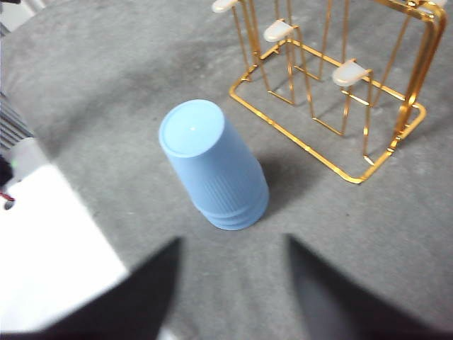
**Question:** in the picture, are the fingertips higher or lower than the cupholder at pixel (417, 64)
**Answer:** Lower.

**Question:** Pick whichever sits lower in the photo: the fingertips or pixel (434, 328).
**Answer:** Pixel (434, 328).

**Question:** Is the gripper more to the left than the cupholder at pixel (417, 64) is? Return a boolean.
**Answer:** true

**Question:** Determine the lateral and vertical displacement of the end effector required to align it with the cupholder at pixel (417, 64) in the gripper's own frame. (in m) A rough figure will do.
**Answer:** Right: 0.15 m, up: 0.06 m.

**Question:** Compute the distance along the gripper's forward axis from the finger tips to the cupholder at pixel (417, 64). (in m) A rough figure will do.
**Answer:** Approximately 0.17 m.

